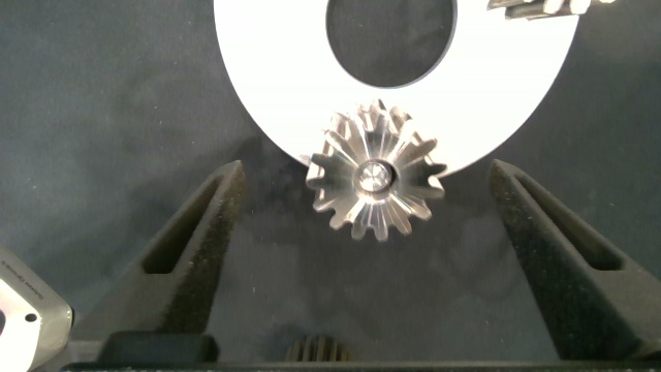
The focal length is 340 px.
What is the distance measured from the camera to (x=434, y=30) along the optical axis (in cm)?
13.3

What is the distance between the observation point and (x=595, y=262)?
0.270ft

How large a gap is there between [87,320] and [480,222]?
0.160 metres

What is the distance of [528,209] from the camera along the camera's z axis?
0.324 ft

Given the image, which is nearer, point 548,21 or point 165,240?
point 165,240

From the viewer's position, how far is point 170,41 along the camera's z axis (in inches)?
5.60

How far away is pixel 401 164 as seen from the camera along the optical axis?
11.1 cm

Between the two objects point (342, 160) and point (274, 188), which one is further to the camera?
point (274, 188)

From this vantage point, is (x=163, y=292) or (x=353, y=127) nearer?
(x=163, y=292)

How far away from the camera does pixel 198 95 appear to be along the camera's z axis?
15.1 centimetres

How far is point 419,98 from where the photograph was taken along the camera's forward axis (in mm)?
140

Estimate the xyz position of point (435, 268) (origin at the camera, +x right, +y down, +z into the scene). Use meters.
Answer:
(0.054, 0.044, 0.181)

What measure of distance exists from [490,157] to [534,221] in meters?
0.065

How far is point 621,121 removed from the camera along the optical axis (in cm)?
14.3

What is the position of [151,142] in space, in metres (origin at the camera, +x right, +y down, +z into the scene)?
(-0.089, -0.022, 0.162)

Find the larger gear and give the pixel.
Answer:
(377, 184)

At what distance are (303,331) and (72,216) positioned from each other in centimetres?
14.6

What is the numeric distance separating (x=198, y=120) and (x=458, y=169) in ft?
0.404
